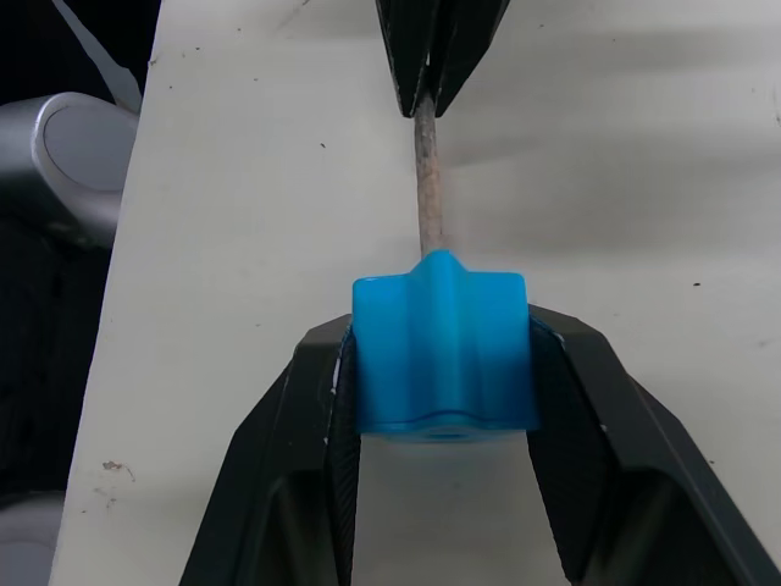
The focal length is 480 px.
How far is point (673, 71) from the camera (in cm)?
12.0
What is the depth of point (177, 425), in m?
0.100
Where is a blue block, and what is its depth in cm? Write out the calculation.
Position in the image: (441, 330)
Endpoints: (357, 349), (528, 340)
Apparent span = √((528 - 357)² + (349 - 340)²) = 171 px
Real span ≈ 2.9 cm
Depth = focal length × real span / apparent span = 480 × 2.9 / 171 = 8.1 cm
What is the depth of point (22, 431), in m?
0.236
